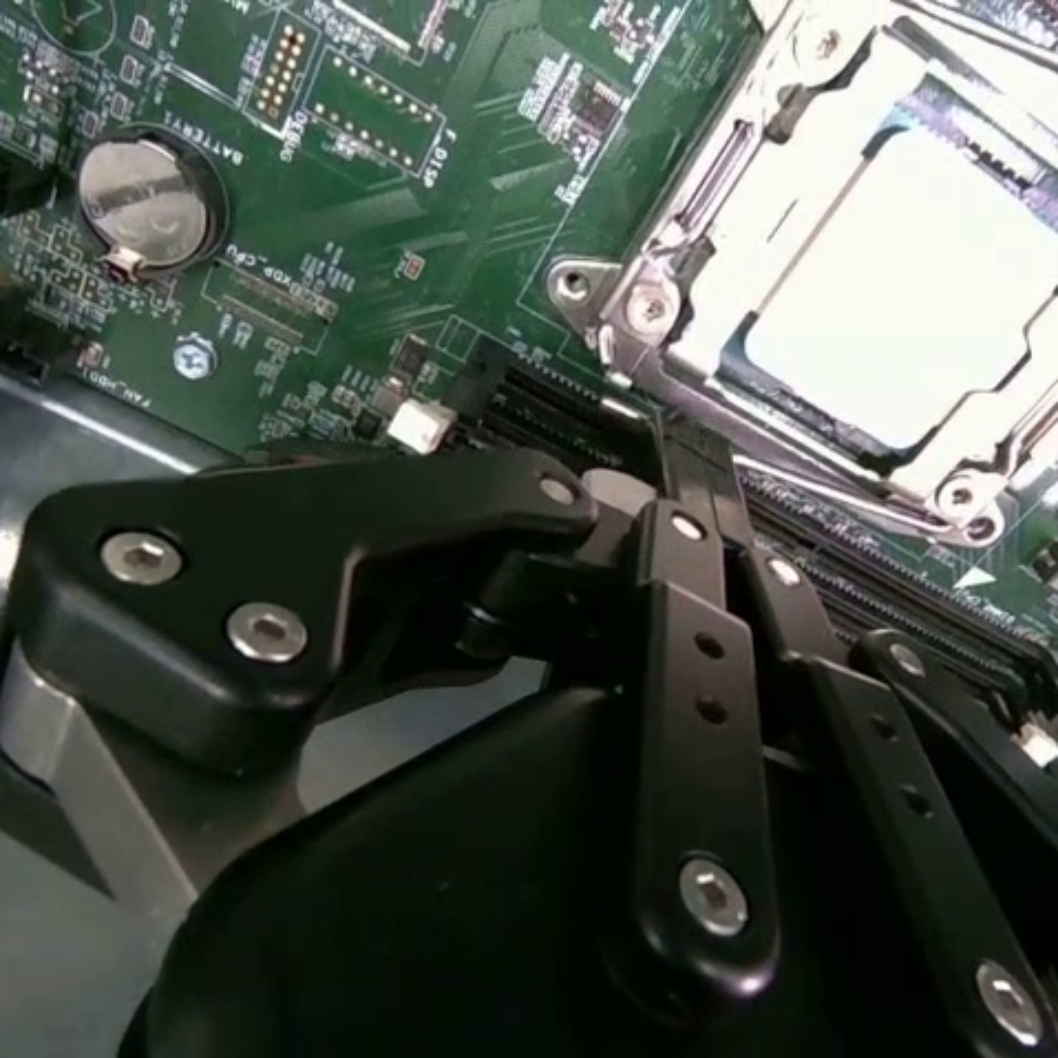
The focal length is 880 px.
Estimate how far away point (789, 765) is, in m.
0.096
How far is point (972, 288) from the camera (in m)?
0.142
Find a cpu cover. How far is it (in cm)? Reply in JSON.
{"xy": [707, 199], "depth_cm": 13.6}
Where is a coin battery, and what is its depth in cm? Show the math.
Location: (140, 197)
Edge pixels: (87, 226), (218, 172)
Apparent size = √((218 - 87)² + (226 - 172)²) = 142 px
True size ≈ 2.3 cm
Depth = focal length × true size / apparent size = 880 × 2.3 / 142 = 14.3 cm
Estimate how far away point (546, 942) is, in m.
0.066
